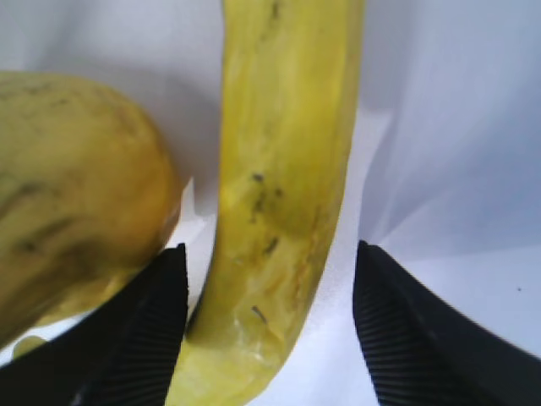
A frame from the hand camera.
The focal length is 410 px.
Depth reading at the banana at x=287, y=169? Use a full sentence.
The camera's distance to the banana at x=287, y=169 comes out to 8.7 centimetres.

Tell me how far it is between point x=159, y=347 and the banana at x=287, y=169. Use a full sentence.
The real-world distance between point x=159, y=347 and the banana at x=287, y=169 is approximately 5.0 centimetres.

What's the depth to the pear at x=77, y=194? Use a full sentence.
Relative to the camera, the pear at x=77, y=194 sits at a depth of 8.8 centimetres.

